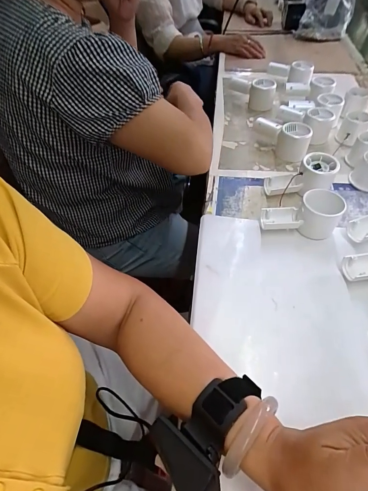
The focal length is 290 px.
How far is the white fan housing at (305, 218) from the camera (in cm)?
44.5
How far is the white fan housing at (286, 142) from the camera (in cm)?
57.2
